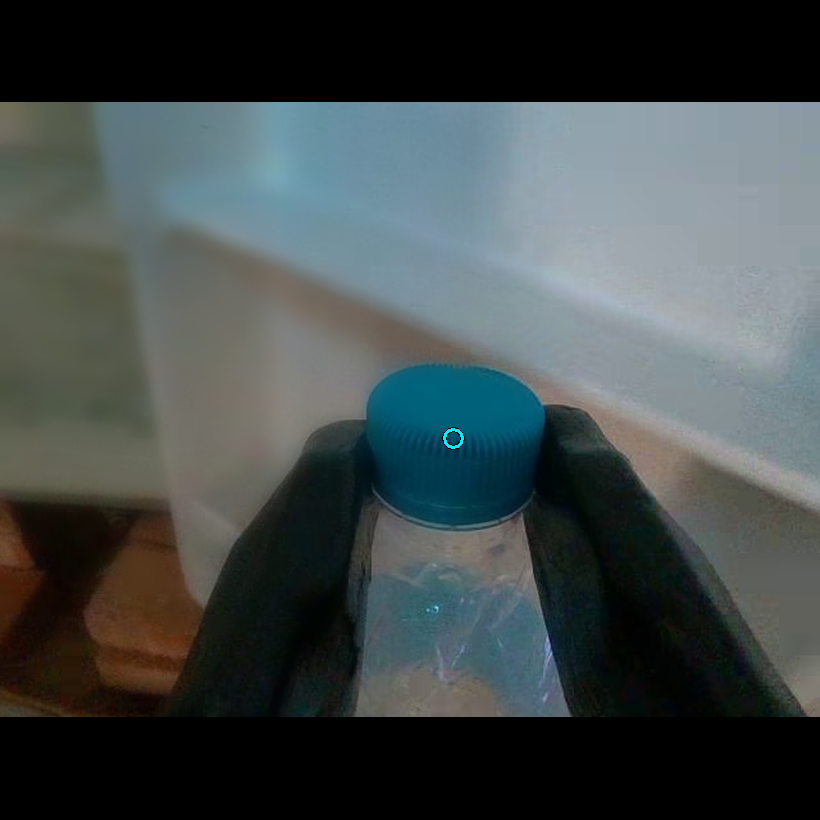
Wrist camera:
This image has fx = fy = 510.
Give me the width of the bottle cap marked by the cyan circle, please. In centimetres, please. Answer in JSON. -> {"result_cm": 2.7}
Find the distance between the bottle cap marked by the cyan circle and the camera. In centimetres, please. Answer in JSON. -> {"result_cm": 7.6}
